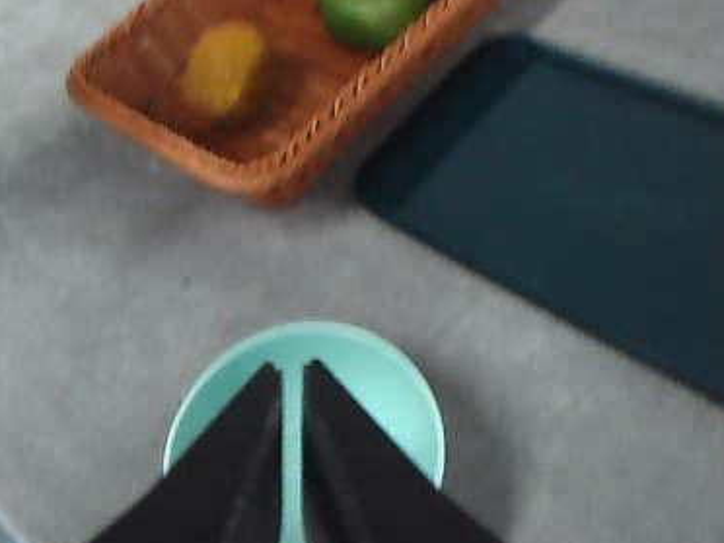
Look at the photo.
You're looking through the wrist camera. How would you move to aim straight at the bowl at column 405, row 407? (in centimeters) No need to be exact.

5 cm right, 16 cm down.

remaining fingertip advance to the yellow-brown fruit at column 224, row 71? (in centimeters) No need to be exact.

42 cm.

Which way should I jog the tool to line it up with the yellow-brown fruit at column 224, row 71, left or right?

Left.

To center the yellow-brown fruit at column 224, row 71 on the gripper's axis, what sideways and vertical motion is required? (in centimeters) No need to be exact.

4 cm left, 6 cm down.

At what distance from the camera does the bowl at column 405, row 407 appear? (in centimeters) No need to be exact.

39 cm.

